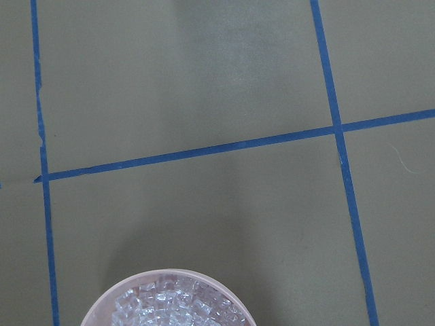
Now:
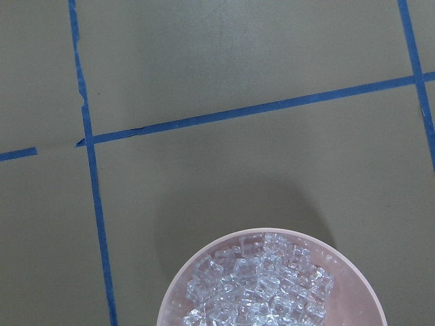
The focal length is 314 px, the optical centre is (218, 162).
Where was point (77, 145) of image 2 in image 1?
[35, 181]
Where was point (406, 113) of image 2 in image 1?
[325, 161]
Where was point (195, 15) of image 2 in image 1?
[140, 67]
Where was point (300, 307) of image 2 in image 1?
out of view
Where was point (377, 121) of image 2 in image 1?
[298, 168]
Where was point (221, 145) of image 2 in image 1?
[158, 185]
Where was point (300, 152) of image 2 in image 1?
[227, 194]
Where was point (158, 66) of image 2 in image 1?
[106, 112]
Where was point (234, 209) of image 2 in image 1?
[167, 245]
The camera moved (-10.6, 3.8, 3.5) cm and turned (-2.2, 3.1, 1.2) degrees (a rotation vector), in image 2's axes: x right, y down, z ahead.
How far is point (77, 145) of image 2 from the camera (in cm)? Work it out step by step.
Same point in image 1: (35, 181)
Lens distortion: small
Corrected for the turn = (35, 181) rotated by (2.2, -3.1, -1.2) degrees = (12, 173)
Shift in x = 12 − 77 = -65 px
Pixels from centre = 12 − 218 = -206 px
Depth = (focal length × move right − pixels from centre × move ahead) / shift = (314 × (-10.6) − (-206) × 3.5) / (-65) = (-3328.4 − (-721)) / (-65) = -2607.4 / (-65) = 40.1 cm
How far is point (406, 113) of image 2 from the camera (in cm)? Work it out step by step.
Same point in image 1: (325, 161)
Lens distortion: small
Corrected for the turn = (325, 161) rotated by (2.2, -3.1, -1.2) degrees = (306, 147)
Shift in x = 306 − 406 = -100 px
Pixels from centre = 306 − 218 = 88 px
Depth = (focal length × move right − pixels from centre × move ahead) / shift = (314 × (-10.6) − 88 × 3.5) / (-100) = (-3328.4 − 308) / (-100) = -3636.4 / (-100) = 36.4 cm
